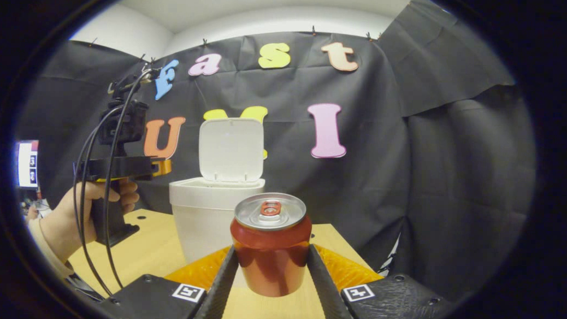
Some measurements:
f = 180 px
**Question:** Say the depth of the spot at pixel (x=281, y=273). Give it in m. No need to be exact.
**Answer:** The camera is 0.11 m from the spot at pixel (x=281, y=273).

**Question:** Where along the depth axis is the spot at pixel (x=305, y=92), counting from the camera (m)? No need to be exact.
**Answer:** Maybe 0.86 m.

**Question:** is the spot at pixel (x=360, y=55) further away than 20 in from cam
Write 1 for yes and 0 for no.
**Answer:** 1

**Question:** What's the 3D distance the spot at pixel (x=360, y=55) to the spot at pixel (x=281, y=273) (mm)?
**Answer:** I get 1207 mm.

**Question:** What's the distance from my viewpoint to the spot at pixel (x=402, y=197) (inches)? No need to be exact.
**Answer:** Approximately 29 in.

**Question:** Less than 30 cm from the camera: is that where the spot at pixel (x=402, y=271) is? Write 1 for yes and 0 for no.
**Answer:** 0

